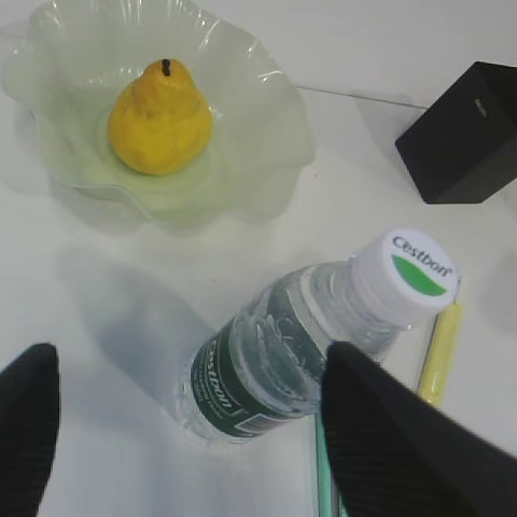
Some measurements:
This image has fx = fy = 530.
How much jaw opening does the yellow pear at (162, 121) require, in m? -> 0.071 m
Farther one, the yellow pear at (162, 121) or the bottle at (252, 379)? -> the yellow pear
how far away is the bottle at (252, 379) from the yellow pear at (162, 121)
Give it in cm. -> 18.3 cm
